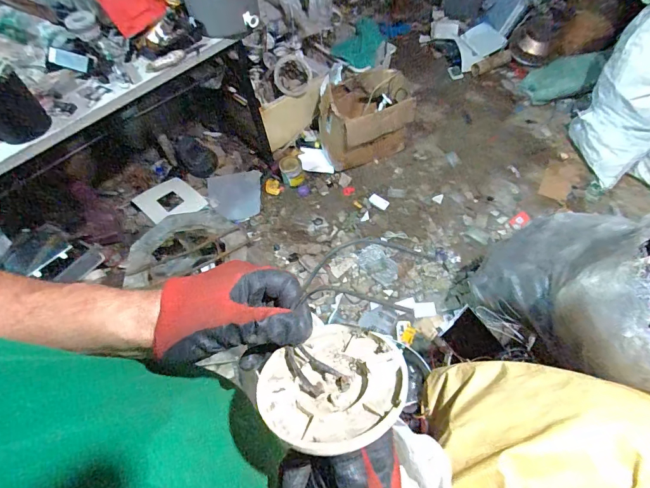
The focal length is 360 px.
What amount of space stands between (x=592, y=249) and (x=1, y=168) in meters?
1.483

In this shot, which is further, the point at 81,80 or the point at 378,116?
the point at 378,116

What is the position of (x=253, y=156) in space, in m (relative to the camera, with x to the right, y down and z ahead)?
(-0.366, -0.450, 1.843)

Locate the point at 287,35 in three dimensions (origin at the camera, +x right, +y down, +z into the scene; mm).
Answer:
(-181, -1001, 1728)

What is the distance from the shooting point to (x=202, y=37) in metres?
1.160

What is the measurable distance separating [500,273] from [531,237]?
0.142 metres

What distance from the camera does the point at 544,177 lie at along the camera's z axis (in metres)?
1.667

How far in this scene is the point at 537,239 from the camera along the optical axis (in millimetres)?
1001

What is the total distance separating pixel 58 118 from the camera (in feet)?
3.293

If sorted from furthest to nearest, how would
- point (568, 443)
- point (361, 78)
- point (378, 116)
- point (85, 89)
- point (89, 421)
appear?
point (361, 78), point (378, 116), point (85, 89), point (568, 443), point (89, 421)

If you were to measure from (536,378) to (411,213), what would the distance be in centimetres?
102.6

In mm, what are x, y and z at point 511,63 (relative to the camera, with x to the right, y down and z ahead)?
(1112, -1078, 2140)

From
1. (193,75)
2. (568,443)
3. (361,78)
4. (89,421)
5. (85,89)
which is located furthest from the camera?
(361,78)

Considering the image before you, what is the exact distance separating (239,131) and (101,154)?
0.651 m

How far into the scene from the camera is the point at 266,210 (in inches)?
66.37

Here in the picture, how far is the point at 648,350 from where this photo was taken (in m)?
0.617

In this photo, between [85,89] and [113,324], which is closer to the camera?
[113,324]

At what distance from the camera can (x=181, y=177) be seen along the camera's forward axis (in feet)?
5.900

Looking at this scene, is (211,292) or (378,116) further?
(378,116)

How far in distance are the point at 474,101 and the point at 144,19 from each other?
1.693m

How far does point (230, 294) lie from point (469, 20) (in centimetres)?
269.0

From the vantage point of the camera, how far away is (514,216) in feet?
5.117

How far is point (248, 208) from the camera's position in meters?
1.716
